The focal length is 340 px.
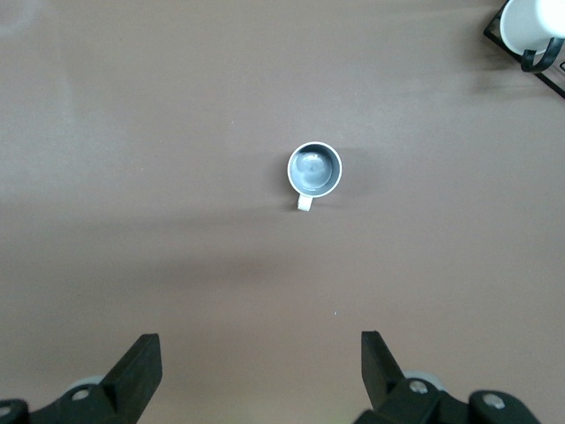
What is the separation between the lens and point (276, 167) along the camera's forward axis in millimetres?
616

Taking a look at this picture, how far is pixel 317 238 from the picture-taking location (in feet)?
2.069

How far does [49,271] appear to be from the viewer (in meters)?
0.668

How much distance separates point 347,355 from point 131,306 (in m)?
0.435

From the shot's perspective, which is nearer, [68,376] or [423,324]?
[423,324]

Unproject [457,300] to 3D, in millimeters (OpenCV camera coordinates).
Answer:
(323, 163, 634)

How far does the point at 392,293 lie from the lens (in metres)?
0.638

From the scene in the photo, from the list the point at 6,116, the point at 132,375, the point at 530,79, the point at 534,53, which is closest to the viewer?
the point at 132,375

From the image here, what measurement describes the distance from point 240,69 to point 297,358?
1.803 ft

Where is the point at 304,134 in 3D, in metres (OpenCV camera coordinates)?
(0.034, -0.139, 0.605)

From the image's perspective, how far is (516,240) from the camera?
0.612 metres

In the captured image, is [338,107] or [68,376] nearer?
[338,107]

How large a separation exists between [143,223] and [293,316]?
13.24 inches

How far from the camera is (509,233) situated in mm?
611

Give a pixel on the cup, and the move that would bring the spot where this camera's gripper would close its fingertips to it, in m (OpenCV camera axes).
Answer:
(313, 169), offset (0.062, -0.138, 0.444)

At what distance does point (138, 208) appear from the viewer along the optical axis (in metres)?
0.640

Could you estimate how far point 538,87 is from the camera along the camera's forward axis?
57.2cm

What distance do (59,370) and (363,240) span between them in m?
0.672
